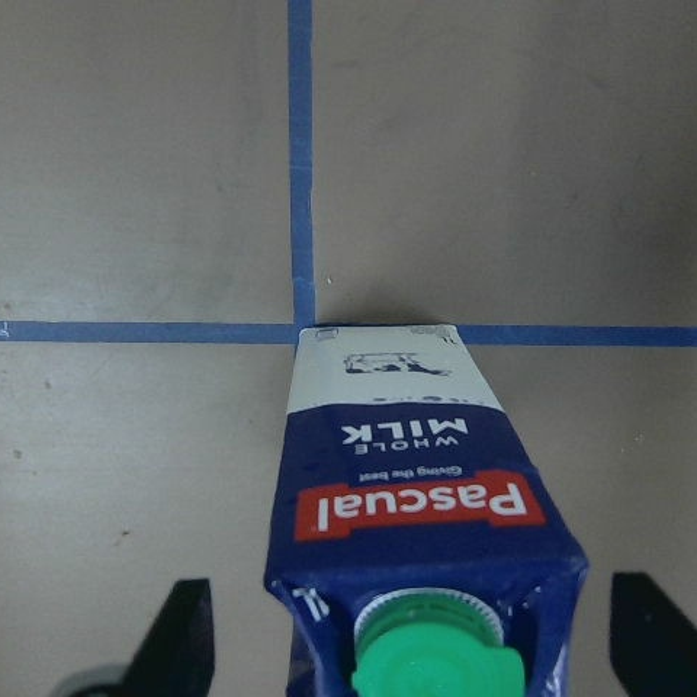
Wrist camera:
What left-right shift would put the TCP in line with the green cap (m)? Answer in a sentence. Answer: The side offset from the fingertips to the green cap works out to 0.003 m right.
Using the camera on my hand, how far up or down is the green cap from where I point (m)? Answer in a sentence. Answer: To line the gripper up with the green cap in its own frame, it must move 0.001 m down.
